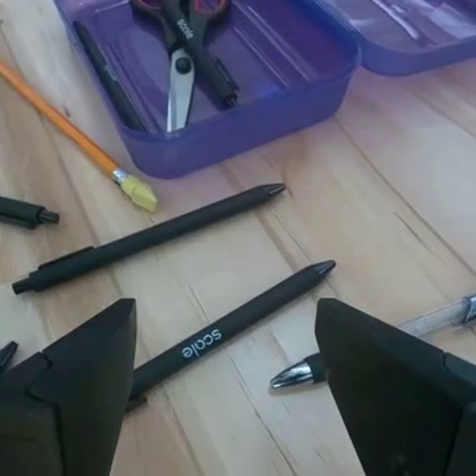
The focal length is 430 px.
For alignment with the black pen at (109, 77), how should the TCP move across and up or down in its own frame, in millimetres?
Answer:
left: 62 mm, then up: 58 mm
how far forward along the tool axis is the black pen at (109, 77) relative to the finger tips
(Unit: millimetres)
Answer:
200 mm
